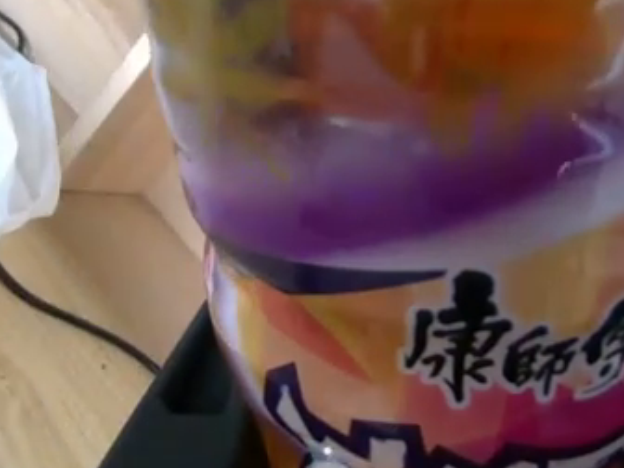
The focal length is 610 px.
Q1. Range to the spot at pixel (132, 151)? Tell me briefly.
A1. The camera is 48.0 centimeters from the spot at pixel (132, 151).

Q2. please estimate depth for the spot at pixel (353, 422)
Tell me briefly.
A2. 7.0 centimeters from the camera.

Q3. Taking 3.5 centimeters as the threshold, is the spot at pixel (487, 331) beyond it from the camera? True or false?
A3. true

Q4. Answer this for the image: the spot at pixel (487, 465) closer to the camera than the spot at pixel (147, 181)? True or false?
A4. true

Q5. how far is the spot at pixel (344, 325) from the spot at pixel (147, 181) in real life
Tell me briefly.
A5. About 48.1 centimeters, straight-line.

